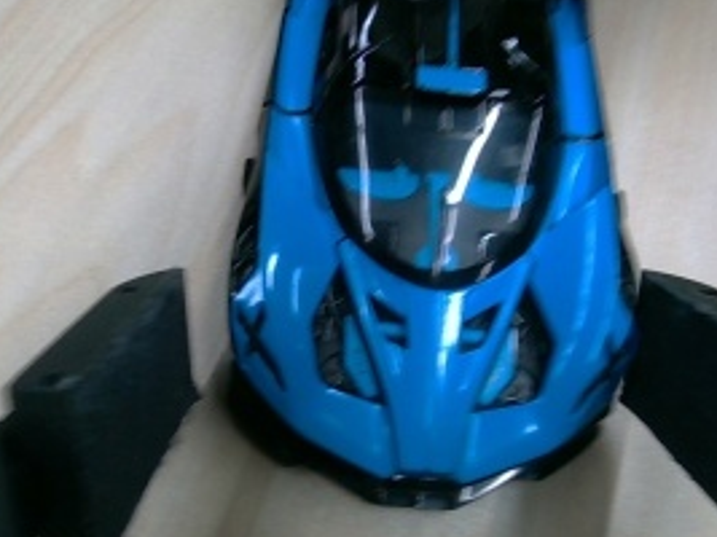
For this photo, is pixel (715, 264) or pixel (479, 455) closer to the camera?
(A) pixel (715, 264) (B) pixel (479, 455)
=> B
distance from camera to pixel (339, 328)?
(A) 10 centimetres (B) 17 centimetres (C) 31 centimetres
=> A
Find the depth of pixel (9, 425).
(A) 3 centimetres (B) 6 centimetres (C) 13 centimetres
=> B
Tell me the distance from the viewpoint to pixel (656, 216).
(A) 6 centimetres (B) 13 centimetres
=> B
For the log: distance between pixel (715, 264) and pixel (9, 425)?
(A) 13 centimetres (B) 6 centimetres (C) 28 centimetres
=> A
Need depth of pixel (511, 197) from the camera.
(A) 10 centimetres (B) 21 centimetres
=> A
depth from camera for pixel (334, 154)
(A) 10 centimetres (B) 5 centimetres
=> A
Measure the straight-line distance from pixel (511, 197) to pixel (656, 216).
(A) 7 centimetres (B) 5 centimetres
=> B
